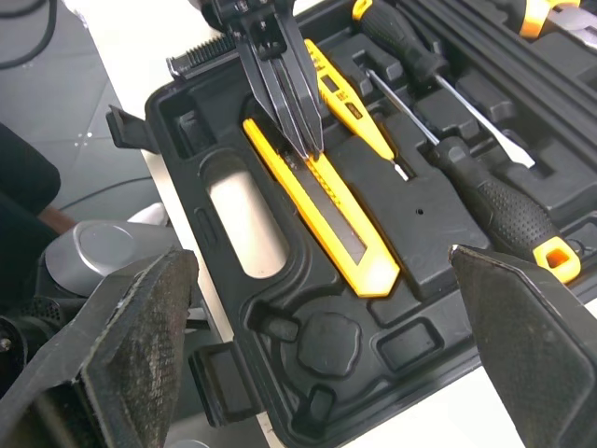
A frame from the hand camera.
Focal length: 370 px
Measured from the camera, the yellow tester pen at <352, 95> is 8 inches away.
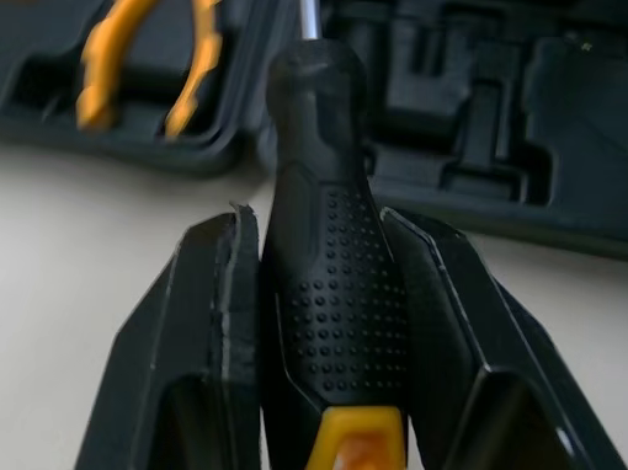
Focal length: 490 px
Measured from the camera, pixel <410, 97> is 7 inches away.
